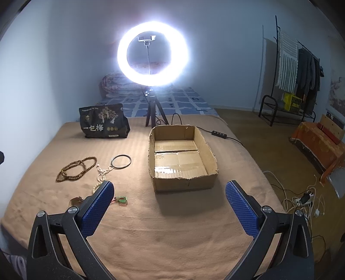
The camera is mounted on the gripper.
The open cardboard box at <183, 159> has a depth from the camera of 0.43 m.
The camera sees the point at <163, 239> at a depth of 0.22 m.
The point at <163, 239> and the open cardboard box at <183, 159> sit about 0.26 m from each other.
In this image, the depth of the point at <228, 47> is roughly 1.33 m.
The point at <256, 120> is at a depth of 1.56 m.
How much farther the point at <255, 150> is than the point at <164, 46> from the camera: 0.64 m.
